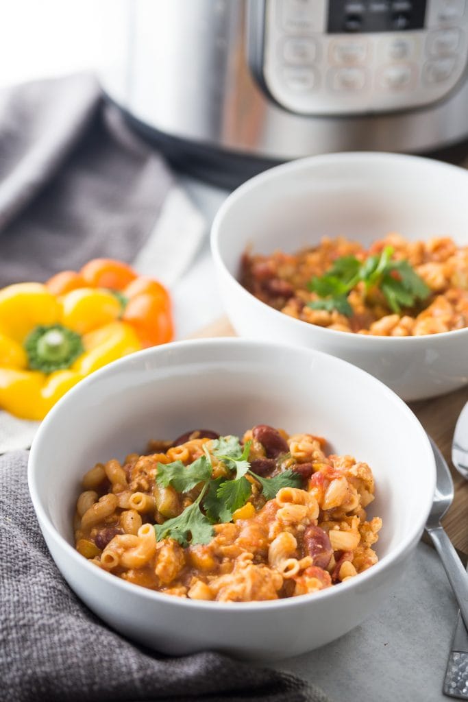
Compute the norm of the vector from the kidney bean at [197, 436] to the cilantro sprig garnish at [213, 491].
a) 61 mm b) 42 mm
b)
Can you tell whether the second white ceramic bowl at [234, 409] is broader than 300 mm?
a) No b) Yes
a)
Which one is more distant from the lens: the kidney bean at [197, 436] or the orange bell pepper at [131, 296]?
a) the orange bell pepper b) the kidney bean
a)
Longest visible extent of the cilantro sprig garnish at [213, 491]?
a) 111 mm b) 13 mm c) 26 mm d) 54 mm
d)
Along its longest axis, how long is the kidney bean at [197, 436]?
18 mm
